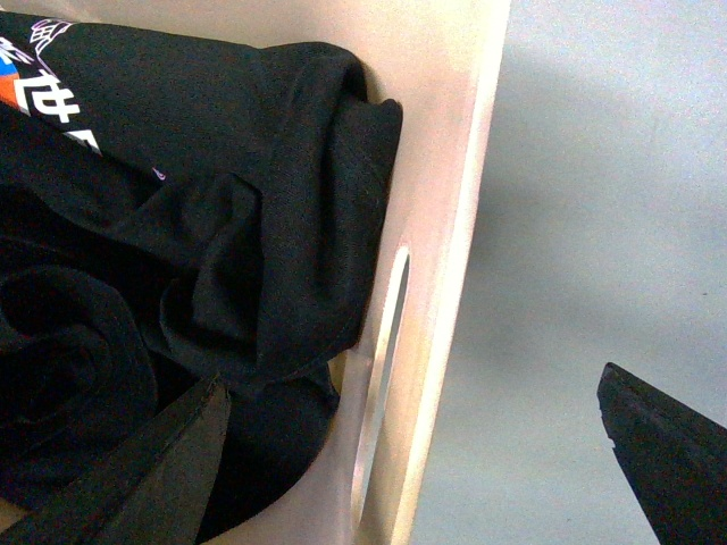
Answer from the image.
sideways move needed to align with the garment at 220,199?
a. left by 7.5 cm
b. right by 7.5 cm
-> a.
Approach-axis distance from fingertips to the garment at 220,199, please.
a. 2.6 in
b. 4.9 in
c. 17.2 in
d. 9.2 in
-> b.
